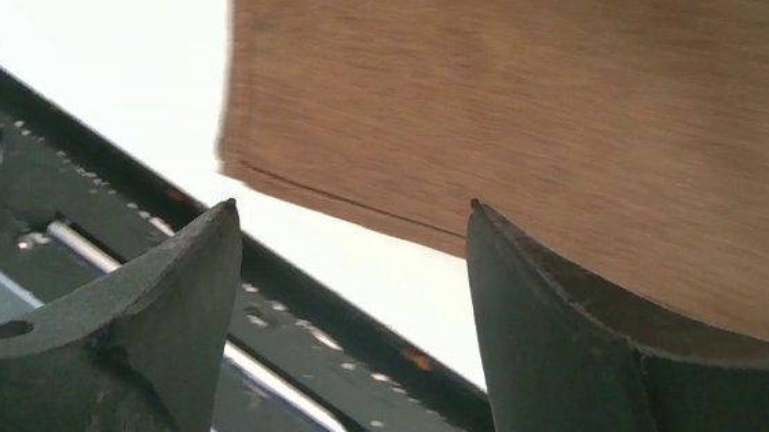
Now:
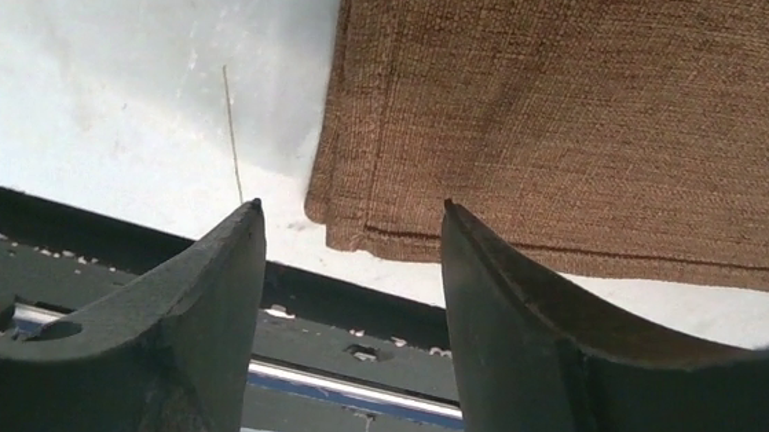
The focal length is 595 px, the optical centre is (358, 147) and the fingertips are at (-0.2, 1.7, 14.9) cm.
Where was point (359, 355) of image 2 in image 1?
[251, 318]
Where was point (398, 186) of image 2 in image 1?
[259, 129]
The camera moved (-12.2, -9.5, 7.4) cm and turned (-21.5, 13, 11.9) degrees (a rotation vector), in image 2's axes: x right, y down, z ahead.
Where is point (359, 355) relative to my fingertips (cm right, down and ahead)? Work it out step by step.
Same point in image 1: (251, 318)
Lens distortion: small
Without the rotation = (251, 318) rotated by (21.5, -13, -11.9) degrees = (127, 127)
Disparity in x = 127 - 359 = -232 px
Pixels from centre = 127 - 358 = -231 px
Depth = (focal length · move right - pixels from centre · move ahead) / disparity = (595 · (-12.2) - (-231) · 7.4) / (-232) = (-7259 - (-1709.4)) / (-232) = -5549.6 / (-232) = 23.9 cm
Right of the camera = (x - centre x) · depth / focal length = (359 - 358) · 23.9 / 595 = 0.0 cm
Down from the camera = (y - centre y) · depth / focal length = (355 - 147) · 23.9 / 595 = 8.4 cm
Offset = (right, down, depth) - fingertips = (0.0, 8.4, 23.9) - (-0.2, 1.7, 14.9) = (0.2, 6.7, 9.0) cm
Between the fingers? no
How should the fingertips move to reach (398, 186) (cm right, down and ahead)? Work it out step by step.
Same point in image 1: (259, 129)
Lens distortion: small
Without the rotation = (259, 129) rotated by (21.5, -13, -11.9) degrees = (69, -77)
Disparity in x = 69 - 398 = -329 px
Pixels from centre = 69 - 358 = -289 px
Depth = (focal length · move right - pixels from centre · move ahead) / disparity = (595 · (-12.2) - (-289) · 7.4) / (-329) = (-7259 - (-2138.6)) / (-329) = -5120.4 / (-329) = 15.6 cm
Right of the camera = (x - centre x) · depth / focal length = (398 - 358) · 15.6 / 595 = 1.0 cm
Down from the camera = (y - centre y) · depth / focal length = (186 - 147) · 15.6 / 595 = 1.0 cm
Offset = (right, down, depth) - fingertips = (1.0, 1.0, 15.6) - (-0.2, 1.7, 14.9) = (1.2, -0.7, 0.7) cm
Between the fingers? maybe
